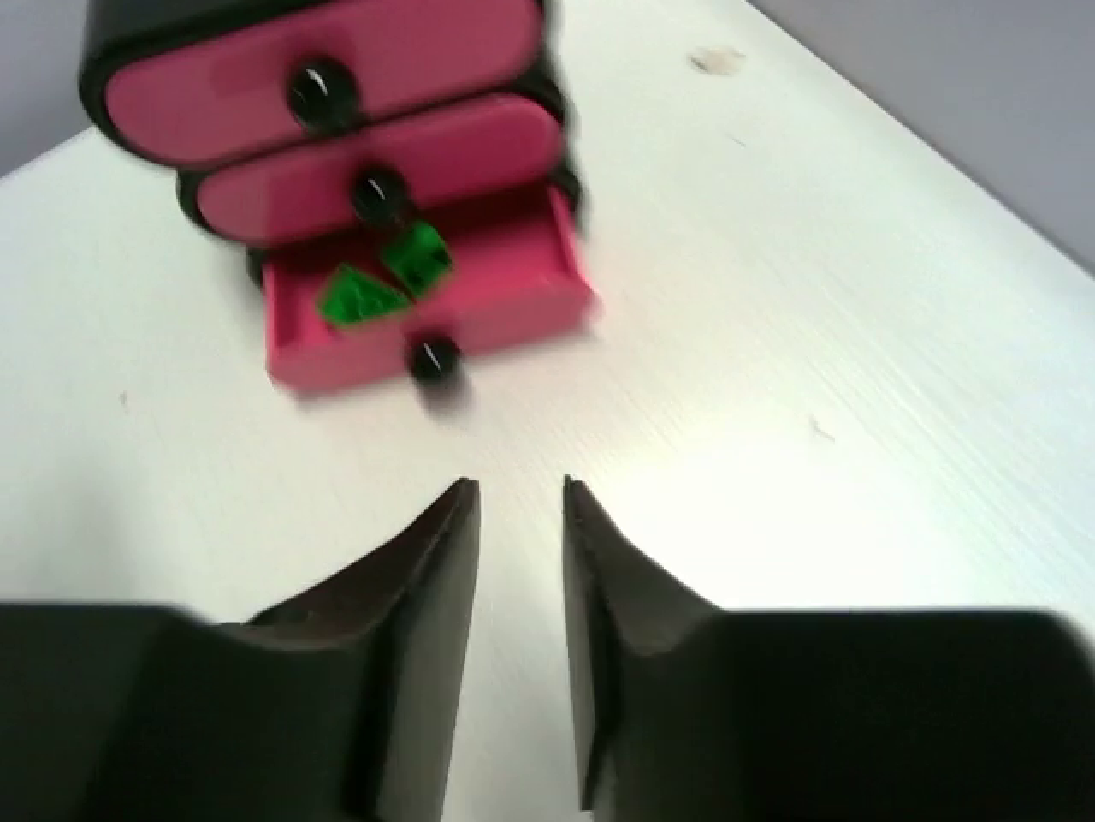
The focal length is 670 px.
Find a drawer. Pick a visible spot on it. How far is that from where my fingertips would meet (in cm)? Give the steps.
Where the fingertips would meet: at (519, 496), depth: about 14.9 cm
Drawer: at (195, 84), depth: about 26.7 cm
Forward = object depth - fingertip depth = 26.7 - 14.9 = 11.8 cm
Right of the fingertips: about -13.5 cm
Down from the fingertips: about -15.2 cm
Distance = sqrt(forward^2 + right^2 + down^2) = sqrt(11.8^2 + (-13.5)^2 + (-15.2)^2) = 23.5 cm
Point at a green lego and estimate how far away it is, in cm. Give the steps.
Pixel: (420, 257)
Edge pixels: (397, 278), (442, 239)
Span in the image = sqrt((442 - 397)^2 + (278 - 239)^2) = 60 px
Real span: about 3.3 cm
Distance from the camera = focal length * real span / span in the image = 670 * 3.3 / 60 = 36.9 cm
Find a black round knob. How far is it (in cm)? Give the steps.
Pixel: (325, 101)
Edge pixels: (288, 95), (358, 95)
Span in the image = 358 - 288 = 70 px
Real span: about 2.7 cm
Distance from the camera = focal length * real span / span in the image = 670 * 2.7 / 70 = 25.8 cm
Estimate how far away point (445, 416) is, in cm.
37.3
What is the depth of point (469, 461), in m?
0.361
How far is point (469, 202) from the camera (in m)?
0.402
